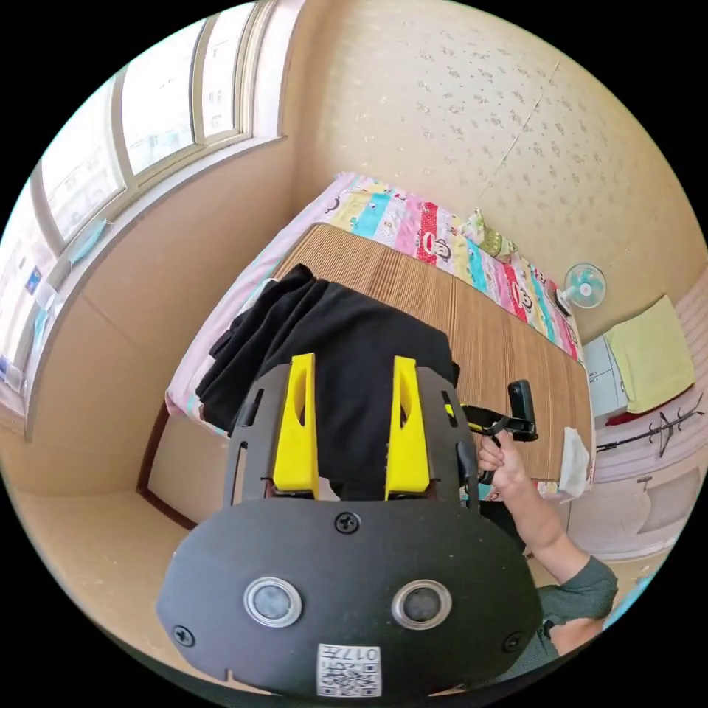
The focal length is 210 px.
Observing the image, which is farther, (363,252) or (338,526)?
(363,252)

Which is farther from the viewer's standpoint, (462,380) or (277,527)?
(462,380)

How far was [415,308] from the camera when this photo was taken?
835 mm

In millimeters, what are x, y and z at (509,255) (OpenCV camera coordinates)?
(1251, -852, 1288)

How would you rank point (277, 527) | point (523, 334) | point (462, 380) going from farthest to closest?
point (523, 334) > point (462, 380) > point (277, 527)

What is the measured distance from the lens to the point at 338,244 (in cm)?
87.5

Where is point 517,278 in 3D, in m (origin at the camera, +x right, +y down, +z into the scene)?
(1.264, -0.639, 1.256)

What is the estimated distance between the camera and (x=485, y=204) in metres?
1.172

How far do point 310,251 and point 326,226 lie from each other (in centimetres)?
22.3

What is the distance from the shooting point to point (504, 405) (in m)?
0.771

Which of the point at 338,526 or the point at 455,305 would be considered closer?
the point at 338,526

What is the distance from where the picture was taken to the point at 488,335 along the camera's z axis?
90.7 cm

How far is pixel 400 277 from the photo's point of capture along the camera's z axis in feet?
2.906

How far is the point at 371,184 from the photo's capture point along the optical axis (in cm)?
122.3

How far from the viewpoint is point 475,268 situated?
111.4cm

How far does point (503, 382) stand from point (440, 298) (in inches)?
19.43

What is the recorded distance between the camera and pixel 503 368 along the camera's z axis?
0.852 m

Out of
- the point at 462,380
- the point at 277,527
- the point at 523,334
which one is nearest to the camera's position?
the point at 277,527

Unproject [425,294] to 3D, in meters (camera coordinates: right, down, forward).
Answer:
(0.314, -0.297, 0.884)

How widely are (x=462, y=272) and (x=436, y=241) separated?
25.9 centimetres

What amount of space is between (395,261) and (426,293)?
0.216 meters

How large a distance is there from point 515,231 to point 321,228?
5.409 feet

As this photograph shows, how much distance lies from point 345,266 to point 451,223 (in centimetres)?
107.9
